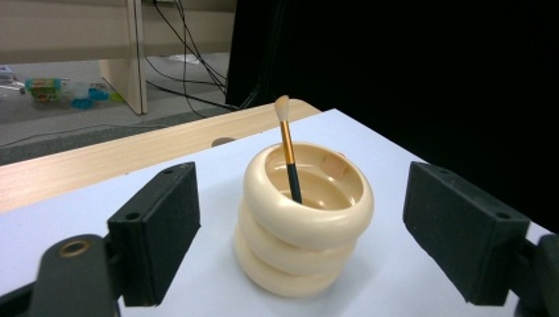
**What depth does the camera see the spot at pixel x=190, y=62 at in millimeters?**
2253

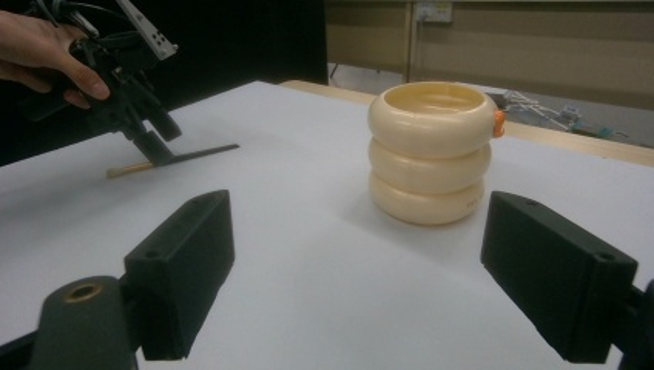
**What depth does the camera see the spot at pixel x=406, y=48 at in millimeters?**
1479

